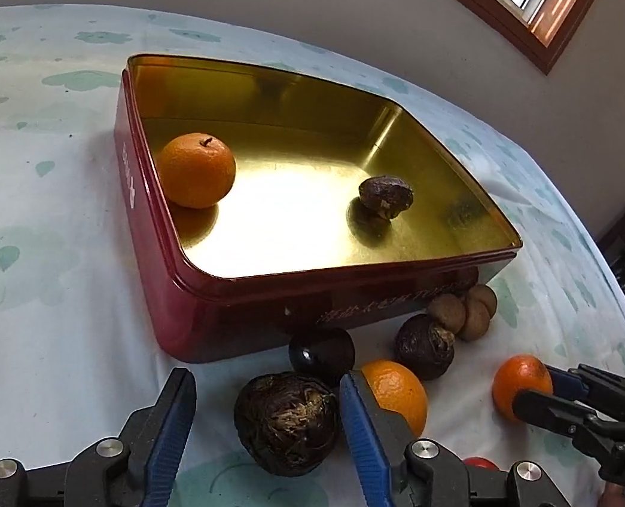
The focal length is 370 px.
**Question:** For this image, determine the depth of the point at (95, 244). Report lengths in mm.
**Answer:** 144 millimeters

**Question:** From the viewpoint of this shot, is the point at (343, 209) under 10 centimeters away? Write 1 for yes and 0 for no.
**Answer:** 0

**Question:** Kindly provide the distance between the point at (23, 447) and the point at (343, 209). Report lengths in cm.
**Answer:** 22.1 centimeters

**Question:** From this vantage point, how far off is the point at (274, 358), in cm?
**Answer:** 14.9 centimeters

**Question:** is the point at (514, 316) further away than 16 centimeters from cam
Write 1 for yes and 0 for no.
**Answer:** 1

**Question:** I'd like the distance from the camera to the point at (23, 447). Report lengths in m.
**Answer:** 0.079 meters

